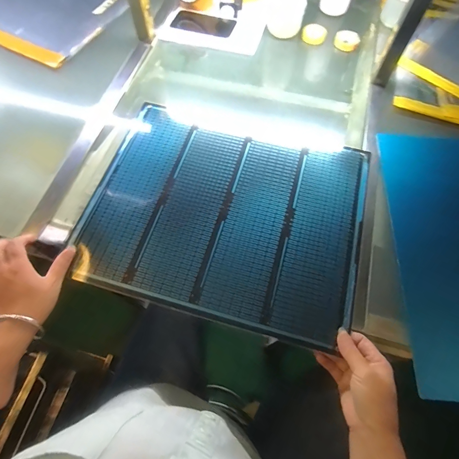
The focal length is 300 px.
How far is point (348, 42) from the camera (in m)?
0.652
